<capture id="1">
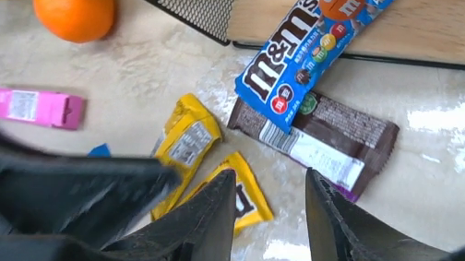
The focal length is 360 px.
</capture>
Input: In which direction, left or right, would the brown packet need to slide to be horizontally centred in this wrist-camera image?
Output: left
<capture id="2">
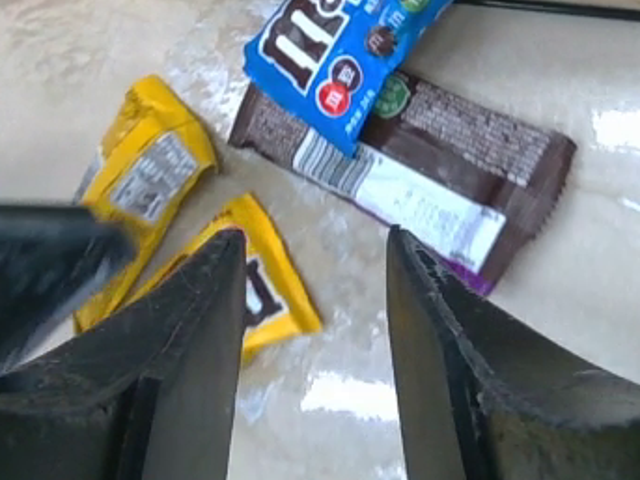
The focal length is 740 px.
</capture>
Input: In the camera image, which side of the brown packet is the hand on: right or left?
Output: left
